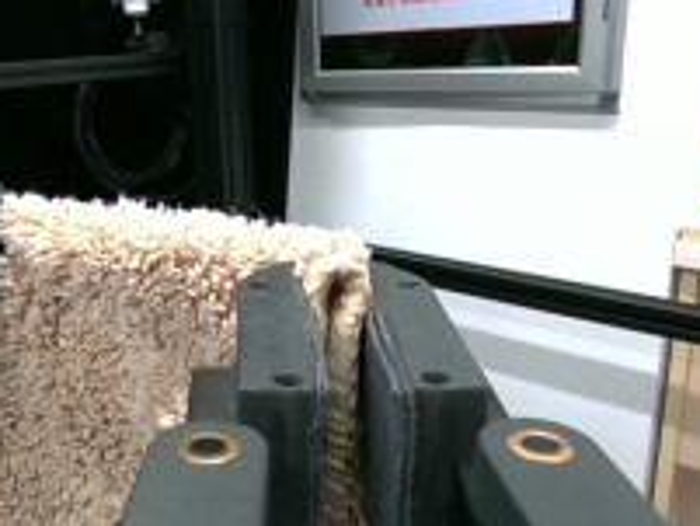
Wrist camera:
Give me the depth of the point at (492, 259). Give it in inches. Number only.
54.8
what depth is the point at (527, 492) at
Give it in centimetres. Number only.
6.6
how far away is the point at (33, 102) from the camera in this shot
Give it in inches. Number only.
48.0
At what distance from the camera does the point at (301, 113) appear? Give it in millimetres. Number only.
1561
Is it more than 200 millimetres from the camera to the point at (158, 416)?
No.
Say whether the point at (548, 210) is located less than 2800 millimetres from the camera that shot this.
Yes.
